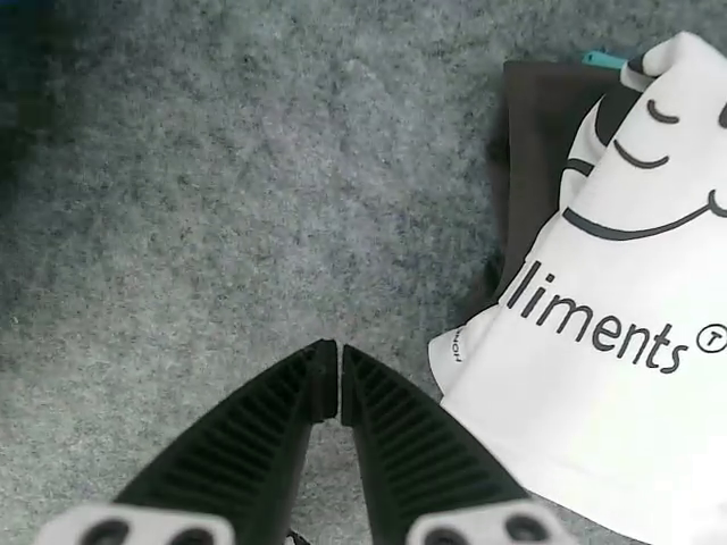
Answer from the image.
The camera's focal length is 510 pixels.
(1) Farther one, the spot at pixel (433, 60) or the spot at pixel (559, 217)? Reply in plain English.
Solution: It's the spot at pixel (433, 60).
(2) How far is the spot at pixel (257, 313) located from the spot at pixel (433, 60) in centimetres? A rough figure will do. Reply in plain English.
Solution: Around 14 cm.
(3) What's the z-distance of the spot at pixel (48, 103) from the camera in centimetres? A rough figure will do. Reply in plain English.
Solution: 21 cm.
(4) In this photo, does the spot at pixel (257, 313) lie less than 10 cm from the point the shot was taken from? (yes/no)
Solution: No.
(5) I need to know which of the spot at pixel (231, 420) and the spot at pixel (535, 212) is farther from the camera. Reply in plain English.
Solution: The spot at pixel (535, 212) is more distant.
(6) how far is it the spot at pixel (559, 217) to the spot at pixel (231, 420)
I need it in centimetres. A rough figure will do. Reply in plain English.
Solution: Best guess: 13 cm.
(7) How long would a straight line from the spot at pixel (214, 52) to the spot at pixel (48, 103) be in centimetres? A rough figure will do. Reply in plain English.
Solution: Best guess: 7 cm.
